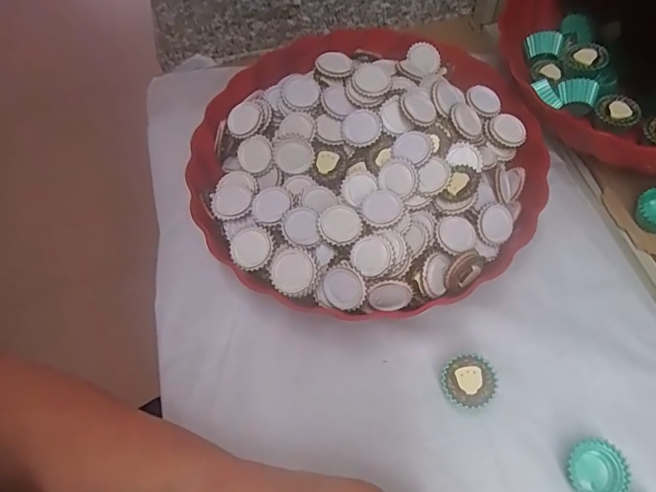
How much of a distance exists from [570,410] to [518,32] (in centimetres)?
29.3

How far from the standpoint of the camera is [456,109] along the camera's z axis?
1.083ft

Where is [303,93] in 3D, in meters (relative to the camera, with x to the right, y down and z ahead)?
(-0.017, -0.109, 0.343)

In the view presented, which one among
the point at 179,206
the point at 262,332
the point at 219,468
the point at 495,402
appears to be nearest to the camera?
the point at 219,468

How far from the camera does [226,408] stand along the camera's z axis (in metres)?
0.31

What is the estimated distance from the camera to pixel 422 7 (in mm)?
469

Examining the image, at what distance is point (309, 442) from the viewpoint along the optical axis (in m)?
0.29

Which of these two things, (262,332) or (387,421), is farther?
(262,332)

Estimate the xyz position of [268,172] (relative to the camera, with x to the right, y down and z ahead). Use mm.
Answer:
(-41, -51, 341)

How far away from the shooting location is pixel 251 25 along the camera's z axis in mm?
474

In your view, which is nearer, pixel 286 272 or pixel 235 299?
pixel 286 272

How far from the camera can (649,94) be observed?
35.3 cm

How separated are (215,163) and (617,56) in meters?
0.33

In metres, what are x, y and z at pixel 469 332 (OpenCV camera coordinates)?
(0.093, 0.057, 0.311)

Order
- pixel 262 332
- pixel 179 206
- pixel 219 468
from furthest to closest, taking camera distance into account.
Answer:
pixel 179 206 > pixel 262 332 > pixel 219 468

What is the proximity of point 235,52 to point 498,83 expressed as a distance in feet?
0.82

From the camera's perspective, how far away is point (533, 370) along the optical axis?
11.68 inches

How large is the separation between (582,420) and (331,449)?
0.15 meters

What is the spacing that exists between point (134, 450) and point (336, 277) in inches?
5.72

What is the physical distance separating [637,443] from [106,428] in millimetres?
306

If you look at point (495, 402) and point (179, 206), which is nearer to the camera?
point (495, 402)

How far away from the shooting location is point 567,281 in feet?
1.06

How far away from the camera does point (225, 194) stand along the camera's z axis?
1.090 feet
